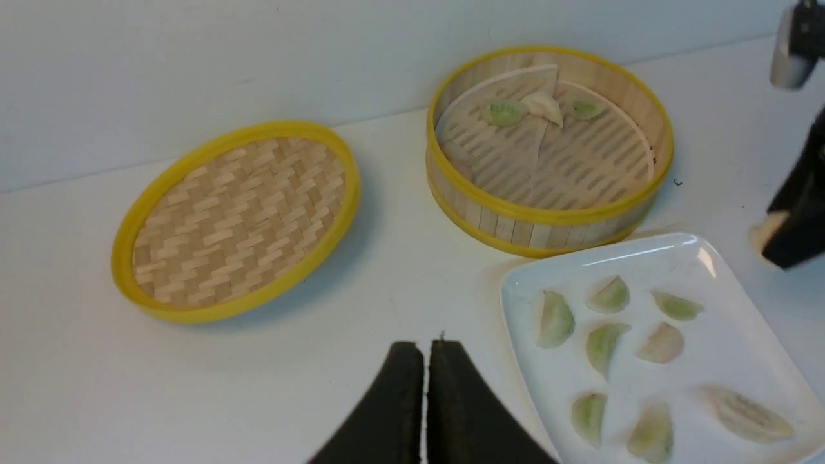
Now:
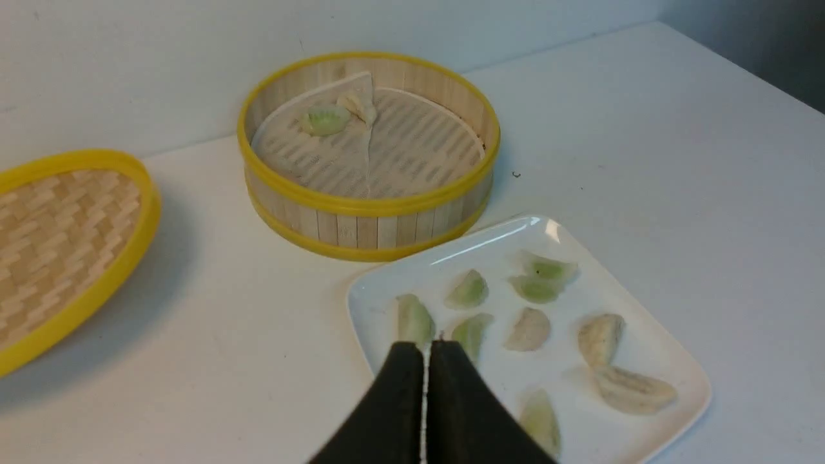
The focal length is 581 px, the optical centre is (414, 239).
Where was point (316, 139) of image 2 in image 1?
[492, 129]
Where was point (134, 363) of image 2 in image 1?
[328, 309]
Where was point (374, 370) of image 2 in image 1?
[517, 354]
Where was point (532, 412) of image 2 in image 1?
[650, 419]
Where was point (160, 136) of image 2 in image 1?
[357, 108]
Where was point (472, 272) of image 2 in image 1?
[617, 279]
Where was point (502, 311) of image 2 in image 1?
[639, 321]
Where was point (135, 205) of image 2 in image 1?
[340, 181]
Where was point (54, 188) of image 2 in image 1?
[274, 150]
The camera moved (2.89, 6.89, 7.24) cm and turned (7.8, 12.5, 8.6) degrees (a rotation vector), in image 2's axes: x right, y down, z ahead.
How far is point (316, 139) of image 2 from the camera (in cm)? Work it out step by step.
Same point in image 1: (492, 129)
Lens distortion: small
With the camera's turn undone = (492, 129) rotated by (-7.8, -12.5, -8.6) degrees = (354, 209)
Disparity in y = 209 − 139 = 70 px
Pixels from centre = 209 − 239 = -30 px
Depth = (focal length × move down − pixels from centre × move ahead) ÷ disparity = (581 × 6.89 − (-30) × 7.24) ÷ 70 = (4003.09 − (-217.2)) ÷ 70 = 4220.29 ÷ 70 = 60.3 cm
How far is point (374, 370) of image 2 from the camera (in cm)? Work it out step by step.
Same point in image 1: (517, 354)
Lens distortion: small
With the camera's turn undone = (517, 354) rotated by (-7.8, -12.5, -8.6) degrees = (413, 428)
Disparity in y = 428 − 370 = 58 px
Pixels from centre = 428 − 239 = 189 px
Depth = (focal length × move down − pixels from centre × move ahead) ÷ disparity = (581 × 6.89 − 189 × 7.24) ÷ 58 = (4003.09 − 1368.36) ÷ 58 = 2634.73 ÷ 58 = 45.4 cm
